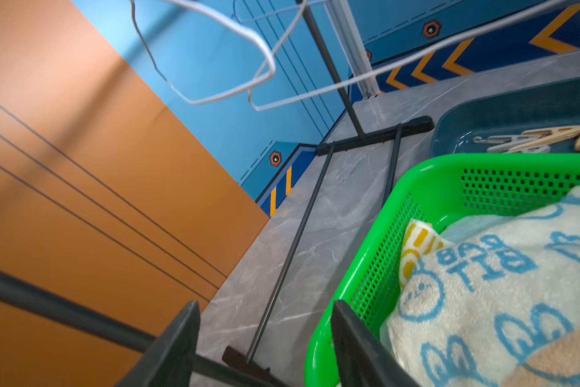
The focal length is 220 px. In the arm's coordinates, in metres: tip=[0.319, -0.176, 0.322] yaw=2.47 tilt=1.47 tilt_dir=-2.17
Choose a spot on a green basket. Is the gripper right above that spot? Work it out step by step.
Green basket: at (456, 186)
Going straight down, the gripper lands: below the image
Offset right in the image ≈ 0.185 m
Offset up in the image ≈ 0.229 m
Image right, in the arm's axes = (cos(yaw), sin(yaw)) = (cos(2.47), sin(2.47)) = (-0.783, 0.622)
Image up, in the arm's axes = (-sin(yaw), cos(yaw)) = (-0.622, -0.783)
Move = offset right × image right + offset up × image up = 0.185 × (-0.783, 0.622) + 0.229 × (-0.622, -0.783) = (-0.287, -0.064) m
New position = tip + move = (0.319, -0.176) + (-0.287, -0.064) = (0.032, -0.240) m
Length of the move = √((-0.287)² + (-0.064)²) = 0.294 m
Lined up (within 0.02 m)? 0.294 ≥ 0.02, so no
